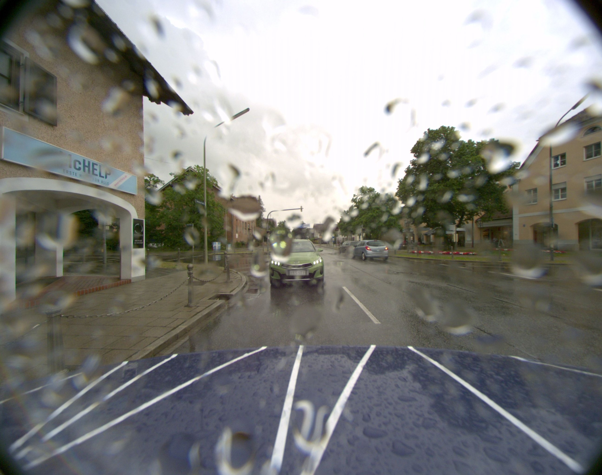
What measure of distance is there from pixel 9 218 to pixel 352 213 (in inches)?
2358

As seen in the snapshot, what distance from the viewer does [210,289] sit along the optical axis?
6757 millimetres

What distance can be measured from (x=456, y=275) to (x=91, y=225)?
46028 mm

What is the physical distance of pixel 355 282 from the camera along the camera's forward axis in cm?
773

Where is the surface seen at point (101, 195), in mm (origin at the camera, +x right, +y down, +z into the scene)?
(-5520, -1225, 5817)

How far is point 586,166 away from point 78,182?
33.2m

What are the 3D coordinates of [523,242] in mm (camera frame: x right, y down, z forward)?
(24430, 233, 23294)

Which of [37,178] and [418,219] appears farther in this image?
[418,219]

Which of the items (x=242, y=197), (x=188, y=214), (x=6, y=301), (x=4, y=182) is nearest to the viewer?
(x=4, y=182)

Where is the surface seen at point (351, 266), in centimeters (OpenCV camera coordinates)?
(277, 153, 1198)

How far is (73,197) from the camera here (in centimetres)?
514

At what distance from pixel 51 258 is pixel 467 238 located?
1573 inches

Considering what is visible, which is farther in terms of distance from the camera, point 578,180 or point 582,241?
point 582,241

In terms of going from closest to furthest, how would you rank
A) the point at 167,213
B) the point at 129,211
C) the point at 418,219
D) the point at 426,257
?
the point at 129,211, the point at 426,257, the point at 418,219, the point at 167,213

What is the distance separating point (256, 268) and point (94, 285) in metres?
6.73

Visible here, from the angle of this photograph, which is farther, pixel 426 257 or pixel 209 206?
pixel 209 206

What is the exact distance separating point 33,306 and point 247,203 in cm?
5473

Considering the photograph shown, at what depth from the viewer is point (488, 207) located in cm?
1986

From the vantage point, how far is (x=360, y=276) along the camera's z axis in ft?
29.4

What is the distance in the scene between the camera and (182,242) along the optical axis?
30.3 metres

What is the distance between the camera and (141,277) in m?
7.15

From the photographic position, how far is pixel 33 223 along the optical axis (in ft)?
22.0

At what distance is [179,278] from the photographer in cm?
843
